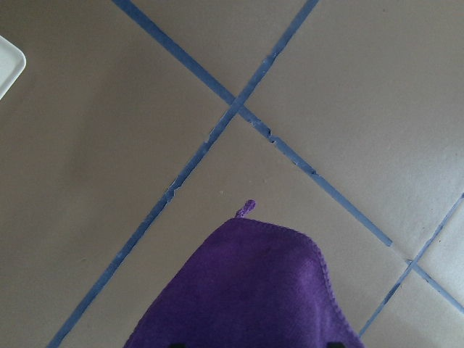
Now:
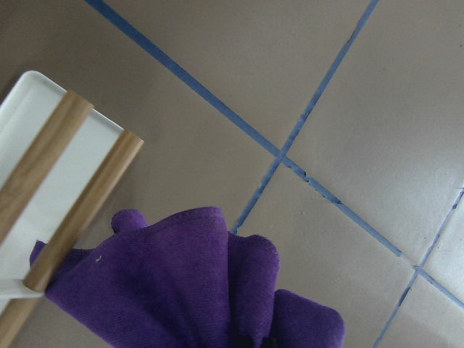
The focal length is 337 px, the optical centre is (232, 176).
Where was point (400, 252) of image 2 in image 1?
[391, 242]
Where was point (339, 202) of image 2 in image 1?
[314, 173]
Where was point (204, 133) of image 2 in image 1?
[129, 62]
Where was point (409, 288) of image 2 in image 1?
[399, 284]
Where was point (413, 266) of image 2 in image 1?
[406, 259]
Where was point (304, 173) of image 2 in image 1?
[268, 131]
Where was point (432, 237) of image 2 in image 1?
[433, 228]
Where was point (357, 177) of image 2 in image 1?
[339, 144]
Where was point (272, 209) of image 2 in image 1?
[223, 172]
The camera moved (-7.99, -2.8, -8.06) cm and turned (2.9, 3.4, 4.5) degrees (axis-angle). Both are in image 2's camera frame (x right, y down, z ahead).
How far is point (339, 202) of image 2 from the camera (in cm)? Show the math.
In image 1: (314, 173)
Lens distortion: small
Without the rotation = (314, 173) rotated by (-2.9, -3.4, -4.5) degrees = (293, 184)
Disparity in x = 293 - 339 = -46 px
Pixels from centre = 293 - 232 = 61 px
Depth = (focal length × move right - pixels from centre × move ahead) / disparity = (337 × (-7.99) - 61 × (-8.06)) / (-46) = (-2692.63 - (-491.66)) / (-46) = -2200.97 / (-46) = 47.8 cm
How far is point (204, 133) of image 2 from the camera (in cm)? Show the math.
In image 1: (129, 62)
Lens distortion: small
Without the rotation = (129, 62) rotated by (-2.9, -3.4, -4.5) degrees = (100, 88)
Disparity in x = 100 - 204 = -104 px
Pixels from centre = 100 - 232 = -132 px
Depth = (focal length × move right - pixels from centre × move ahead) / disparity = (337 × (-7.99) - (-132) × (-8.06)) / (-104) = (-2692.63 - 1063.92) / (-104) = -3756.55 / (-104) = 36.1 cm
